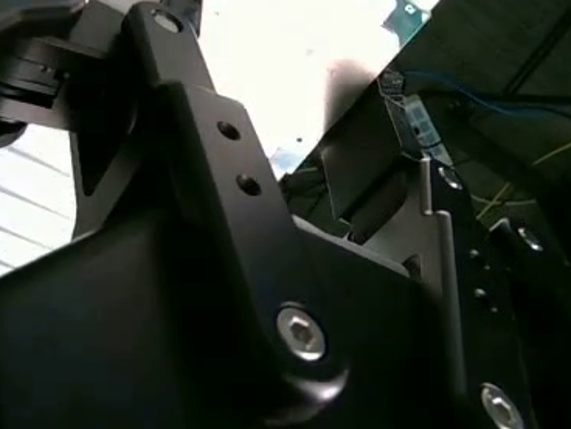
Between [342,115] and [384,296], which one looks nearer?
[384,296]

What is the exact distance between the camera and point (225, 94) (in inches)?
5.82

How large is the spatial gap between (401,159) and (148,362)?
0.086 m

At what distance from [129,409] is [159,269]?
0.020 meters

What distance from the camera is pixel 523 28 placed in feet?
4.001

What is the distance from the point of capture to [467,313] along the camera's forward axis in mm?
93

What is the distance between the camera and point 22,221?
441 millimetres

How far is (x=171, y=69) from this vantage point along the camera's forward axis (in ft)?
0.326

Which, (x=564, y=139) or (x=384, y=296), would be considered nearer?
(x=384, y=296)

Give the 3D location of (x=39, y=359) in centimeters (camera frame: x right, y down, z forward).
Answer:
(-2.4, 1.4, 6.0)

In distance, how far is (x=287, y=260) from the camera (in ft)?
0.256

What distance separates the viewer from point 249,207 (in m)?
0.081

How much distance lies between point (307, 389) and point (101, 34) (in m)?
0.077

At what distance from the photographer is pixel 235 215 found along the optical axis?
0.078 meters

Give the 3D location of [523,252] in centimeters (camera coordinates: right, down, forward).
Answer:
(4.7, 0.7, 12.8)

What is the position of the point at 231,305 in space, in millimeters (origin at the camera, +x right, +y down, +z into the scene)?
(-6, 10, 69)

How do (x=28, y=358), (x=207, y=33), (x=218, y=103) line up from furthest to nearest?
(x=207, y=33), (x=218, y=103), (x=28, y=358)

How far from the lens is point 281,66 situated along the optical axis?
145 mm

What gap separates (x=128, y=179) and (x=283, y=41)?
61 mm

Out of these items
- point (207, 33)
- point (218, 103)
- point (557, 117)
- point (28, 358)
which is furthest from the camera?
point (557, 117)

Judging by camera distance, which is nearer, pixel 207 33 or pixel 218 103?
pixel 218 103

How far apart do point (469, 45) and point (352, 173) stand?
118.7cm

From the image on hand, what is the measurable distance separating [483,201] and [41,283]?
1.565 m
